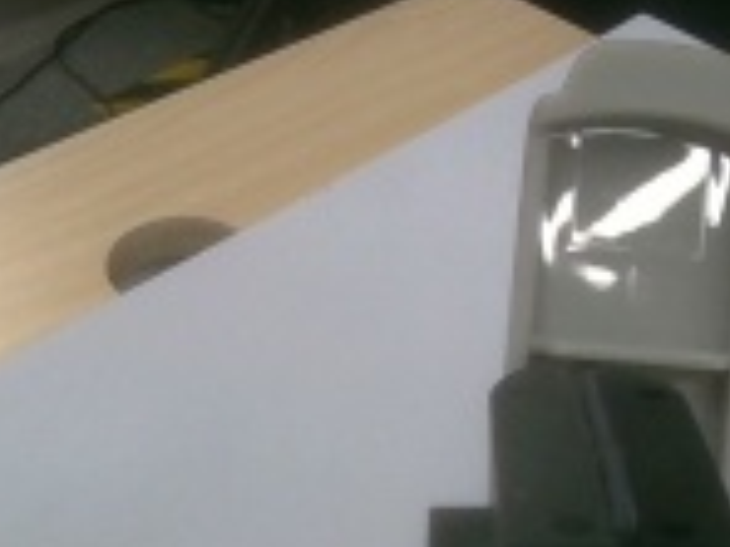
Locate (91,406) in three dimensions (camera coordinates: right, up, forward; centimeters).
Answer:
(-7.3, -3.6, 29.3)

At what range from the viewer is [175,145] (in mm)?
424

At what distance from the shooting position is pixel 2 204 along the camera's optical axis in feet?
1.280

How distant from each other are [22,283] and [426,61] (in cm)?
20.9

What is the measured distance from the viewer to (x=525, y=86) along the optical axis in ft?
1.426

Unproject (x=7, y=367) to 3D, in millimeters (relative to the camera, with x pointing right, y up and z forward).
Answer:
(-97, -26, 303)

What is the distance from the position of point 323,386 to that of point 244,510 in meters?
0.047

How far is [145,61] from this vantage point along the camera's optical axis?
1683 mm

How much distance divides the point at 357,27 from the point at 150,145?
0.128 metres

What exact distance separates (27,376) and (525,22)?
0.311 m

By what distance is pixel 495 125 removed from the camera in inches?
16.21

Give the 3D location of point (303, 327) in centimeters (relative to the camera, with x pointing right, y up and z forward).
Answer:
(-1.8, -1.7, 32.1)

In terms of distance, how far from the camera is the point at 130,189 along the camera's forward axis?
40.1 centimetres

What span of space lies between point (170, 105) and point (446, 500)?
232mm

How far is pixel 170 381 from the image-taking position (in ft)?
0.988

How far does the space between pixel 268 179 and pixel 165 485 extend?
164 mm

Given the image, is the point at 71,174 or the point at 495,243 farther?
the point at 71,174

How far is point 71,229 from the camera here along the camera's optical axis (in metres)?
0.382

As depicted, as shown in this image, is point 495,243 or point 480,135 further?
point 480,135

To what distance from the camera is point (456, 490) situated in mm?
277
